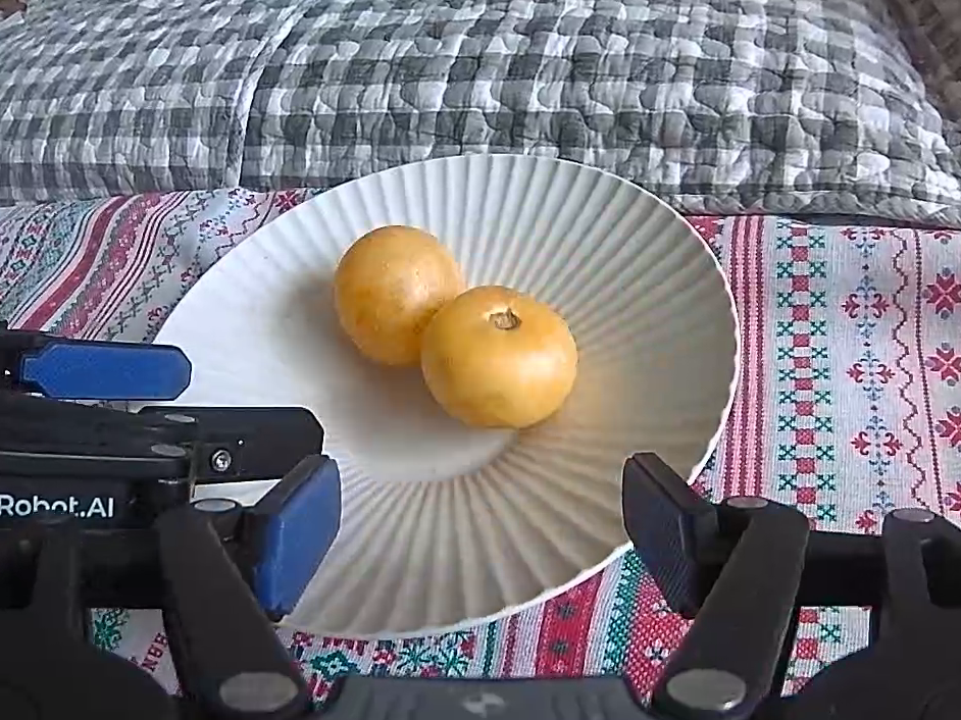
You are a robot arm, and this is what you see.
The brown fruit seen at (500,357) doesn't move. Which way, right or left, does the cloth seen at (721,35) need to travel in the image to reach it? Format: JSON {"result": "left"}
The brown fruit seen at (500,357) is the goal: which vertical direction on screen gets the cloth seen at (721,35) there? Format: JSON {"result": "down"}
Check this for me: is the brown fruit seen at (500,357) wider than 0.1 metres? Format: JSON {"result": false}
